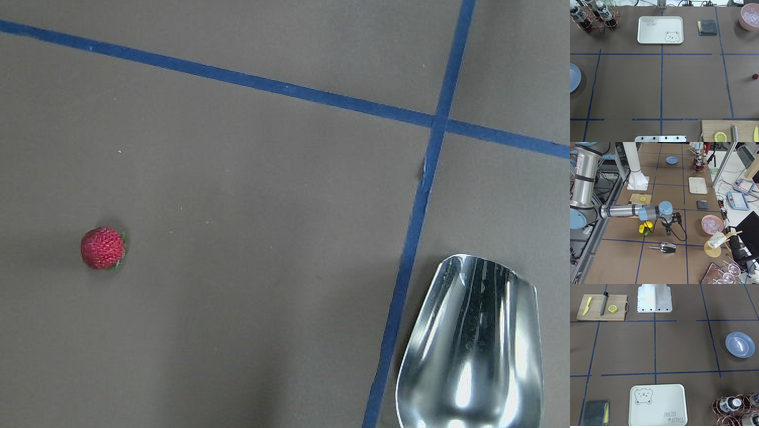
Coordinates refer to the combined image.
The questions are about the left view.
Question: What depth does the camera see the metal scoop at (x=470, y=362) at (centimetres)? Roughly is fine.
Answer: 33

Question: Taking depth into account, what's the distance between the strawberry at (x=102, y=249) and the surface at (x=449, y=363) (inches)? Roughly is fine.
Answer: 10

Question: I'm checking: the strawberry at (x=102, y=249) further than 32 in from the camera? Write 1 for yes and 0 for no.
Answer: 0

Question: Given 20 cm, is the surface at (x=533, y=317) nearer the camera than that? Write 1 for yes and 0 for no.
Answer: 0

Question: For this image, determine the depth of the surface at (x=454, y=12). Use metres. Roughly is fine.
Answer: 0.36

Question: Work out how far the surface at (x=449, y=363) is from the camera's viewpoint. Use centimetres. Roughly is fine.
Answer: 33

